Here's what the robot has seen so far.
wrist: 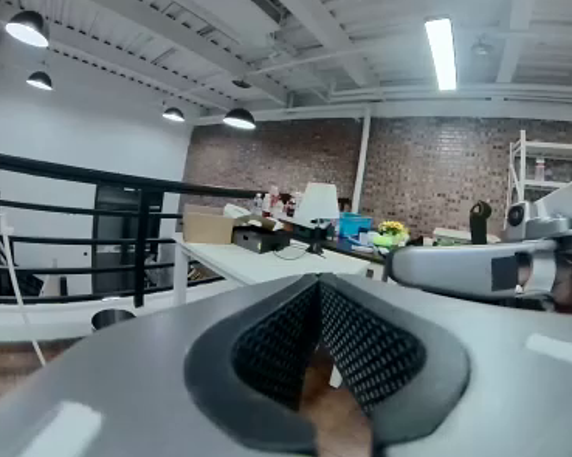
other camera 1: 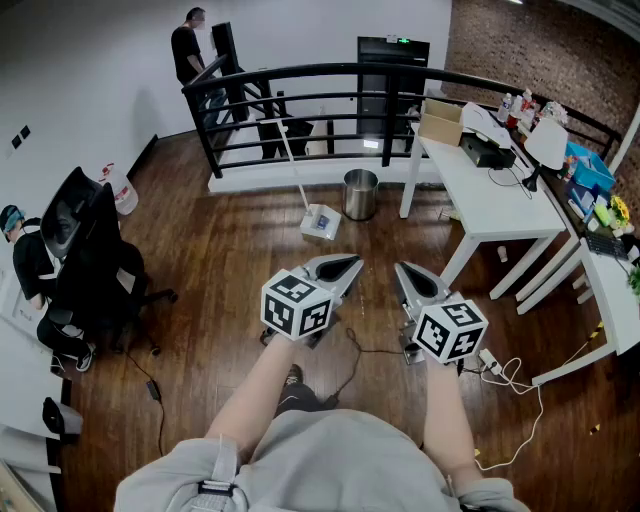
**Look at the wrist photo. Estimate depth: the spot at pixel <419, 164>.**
3.04 m.

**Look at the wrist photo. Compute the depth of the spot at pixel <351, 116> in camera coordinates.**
3.60 m.

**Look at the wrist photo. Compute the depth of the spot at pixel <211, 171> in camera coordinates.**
6.20 m.

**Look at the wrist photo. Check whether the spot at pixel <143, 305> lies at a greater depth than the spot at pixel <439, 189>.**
No.

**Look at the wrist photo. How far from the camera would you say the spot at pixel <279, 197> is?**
2.07 m.

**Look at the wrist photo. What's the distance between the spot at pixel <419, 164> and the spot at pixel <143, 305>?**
3.61 m.

